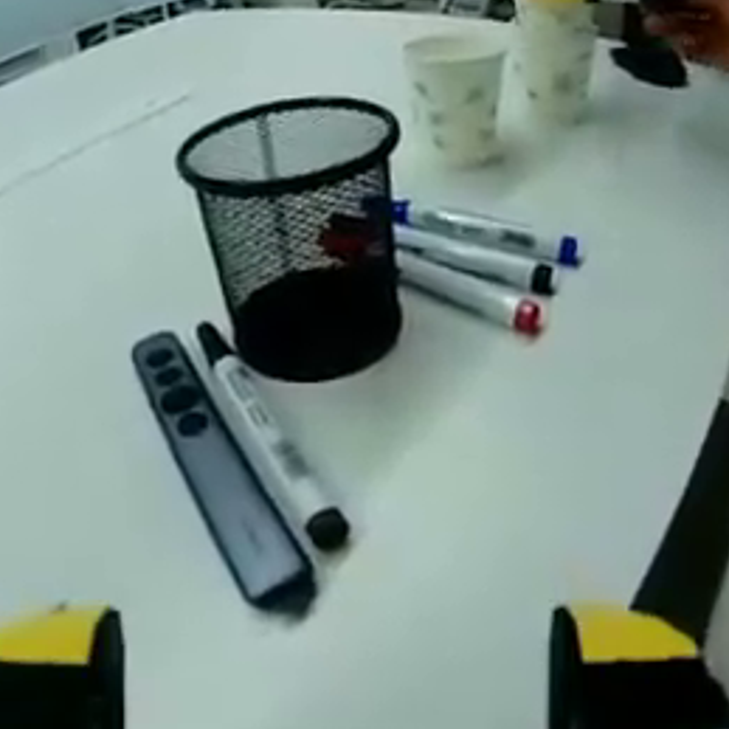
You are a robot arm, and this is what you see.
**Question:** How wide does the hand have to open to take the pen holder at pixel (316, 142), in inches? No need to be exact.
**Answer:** roughly 3 inches

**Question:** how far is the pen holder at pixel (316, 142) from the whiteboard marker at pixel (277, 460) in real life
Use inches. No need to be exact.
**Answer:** roughly 6 inches

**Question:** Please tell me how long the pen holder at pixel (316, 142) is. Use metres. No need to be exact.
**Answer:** roughly 0.13 metres

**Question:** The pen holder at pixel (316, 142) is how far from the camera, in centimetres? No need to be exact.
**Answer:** roughly 26 centimetres

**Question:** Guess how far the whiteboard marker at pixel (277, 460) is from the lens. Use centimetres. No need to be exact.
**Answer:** roughly 21 centimetres

